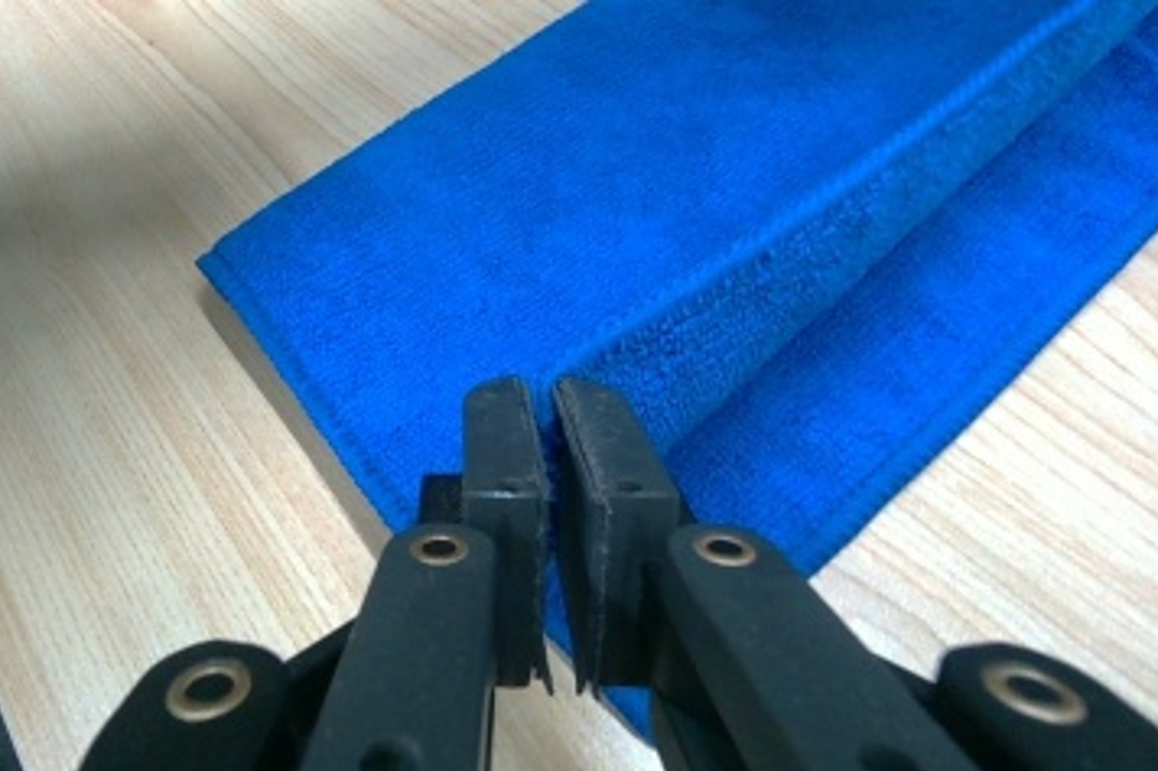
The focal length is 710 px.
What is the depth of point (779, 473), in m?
0.132
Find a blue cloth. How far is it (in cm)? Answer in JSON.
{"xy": [629, 219], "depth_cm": 17.2}
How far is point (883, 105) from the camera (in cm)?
18.1
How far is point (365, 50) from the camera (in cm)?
22.6
